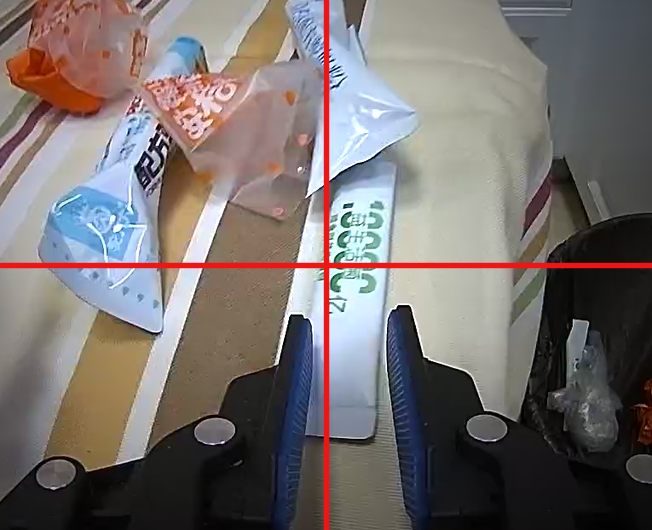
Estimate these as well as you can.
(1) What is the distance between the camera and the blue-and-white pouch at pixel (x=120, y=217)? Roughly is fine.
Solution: approx. 15 centimeters
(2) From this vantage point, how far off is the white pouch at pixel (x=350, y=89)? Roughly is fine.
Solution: approx. 16 centimeters
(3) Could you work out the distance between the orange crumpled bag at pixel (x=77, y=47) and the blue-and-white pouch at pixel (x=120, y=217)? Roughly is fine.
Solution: approx. 11 centimeters
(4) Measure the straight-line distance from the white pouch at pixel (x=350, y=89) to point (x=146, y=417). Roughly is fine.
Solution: approx. 12 centimeters
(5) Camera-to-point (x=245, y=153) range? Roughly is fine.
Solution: approx. 17 centimeters
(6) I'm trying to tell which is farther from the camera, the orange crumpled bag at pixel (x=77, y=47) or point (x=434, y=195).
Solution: the orange crumpled bag at pixel (x=77, y=47)
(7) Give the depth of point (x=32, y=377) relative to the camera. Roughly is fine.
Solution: approx. 14 centimeters
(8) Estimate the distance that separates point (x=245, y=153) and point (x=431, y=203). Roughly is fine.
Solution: approx. 6 centimeters
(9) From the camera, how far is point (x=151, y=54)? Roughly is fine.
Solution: approx. 26 centimeters
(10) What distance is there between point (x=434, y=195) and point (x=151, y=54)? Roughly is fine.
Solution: approx. 19 centimeters
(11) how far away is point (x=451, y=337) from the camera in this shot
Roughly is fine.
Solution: approx. 14 centimeters
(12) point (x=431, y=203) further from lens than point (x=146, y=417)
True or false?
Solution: true
